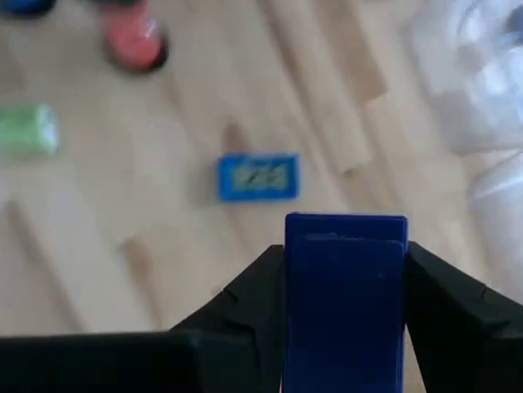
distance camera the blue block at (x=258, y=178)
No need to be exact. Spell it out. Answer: eleven inches
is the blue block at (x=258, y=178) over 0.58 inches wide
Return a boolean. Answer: true
